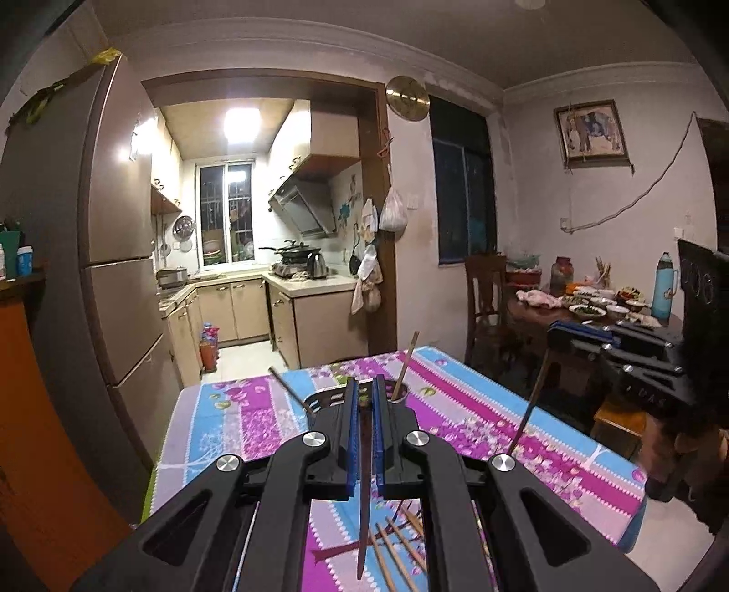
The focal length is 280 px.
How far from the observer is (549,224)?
1.874 m

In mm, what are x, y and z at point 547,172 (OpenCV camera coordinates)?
(1528, -1141, 1750)

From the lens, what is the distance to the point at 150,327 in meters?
0.894

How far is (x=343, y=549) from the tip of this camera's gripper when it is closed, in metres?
0.297

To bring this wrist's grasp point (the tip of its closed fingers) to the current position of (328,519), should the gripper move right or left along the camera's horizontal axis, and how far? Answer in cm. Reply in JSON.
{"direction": "left", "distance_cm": 4.8}

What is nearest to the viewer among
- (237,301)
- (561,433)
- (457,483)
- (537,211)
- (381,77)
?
(457,483)

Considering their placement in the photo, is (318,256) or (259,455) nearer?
(259,455)

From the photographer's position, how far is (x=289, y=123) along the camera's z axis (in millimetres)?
1984

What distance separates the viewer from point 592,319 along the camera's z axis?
3.040 ft

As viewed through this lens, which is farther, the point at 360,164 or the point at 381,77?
the point at 360,164

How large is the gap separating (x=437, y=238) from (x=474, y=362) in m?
1.004

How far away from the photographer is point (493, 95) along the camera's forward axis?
1.802m

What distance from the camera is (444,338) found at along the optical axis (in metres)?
2.000

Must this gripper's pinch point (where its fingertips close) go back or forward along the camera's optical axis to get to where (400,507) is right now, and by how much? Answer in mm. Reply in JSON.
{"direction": "forward", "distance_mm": 194}

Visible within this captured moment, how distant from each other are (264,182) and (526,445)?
12.266 ft

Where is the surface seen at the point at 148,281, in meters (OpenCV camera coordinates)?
(-0.900, -0.122, 0.919)

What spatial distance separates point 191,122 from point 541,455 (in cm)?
306.7

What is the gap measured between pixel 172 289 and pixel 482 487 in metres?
2.988

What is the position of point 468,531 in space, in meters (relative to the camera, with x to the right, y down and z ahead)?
(0.022, 0.047, 0.043)

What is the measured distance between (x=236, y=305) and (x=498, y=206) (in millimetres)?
2845

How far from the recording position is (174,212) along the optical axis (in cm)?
265.8

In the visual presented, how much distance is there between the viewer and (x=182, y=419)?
507mm

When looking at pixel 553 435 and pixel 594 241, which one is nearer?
pixel 553 435

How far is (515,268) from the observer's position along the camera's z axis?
2.026m

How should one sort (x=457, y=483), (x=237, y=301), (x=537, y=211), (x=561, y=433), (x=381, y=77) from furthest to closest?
(x=237, y=301)
(x=537, y=211)
(x=381, y=77)
(x=561, y=433)
(x=457, y=483)

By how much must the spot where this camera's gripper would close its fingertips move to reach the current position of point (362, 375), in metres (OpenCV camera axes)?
(-0.001, 0.137, 0.602)

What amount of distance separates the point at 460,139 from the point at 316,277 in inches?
64.31
